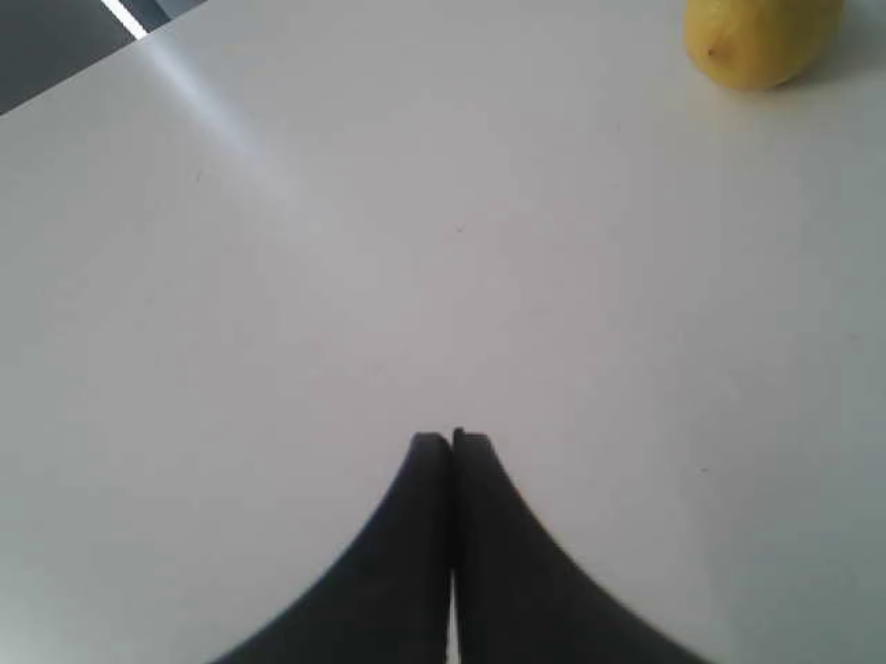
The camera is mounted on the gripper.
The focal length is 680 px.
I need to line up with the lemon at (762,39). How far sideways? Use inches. 4.7 right
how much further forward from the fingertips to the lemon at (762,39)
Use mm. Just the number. 176
